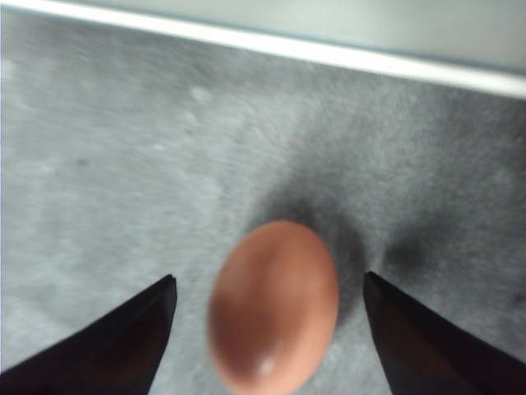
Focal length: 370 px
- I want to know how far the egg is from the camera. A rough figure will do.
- From the viewpoint of this photo, the egg is 11 cm away.
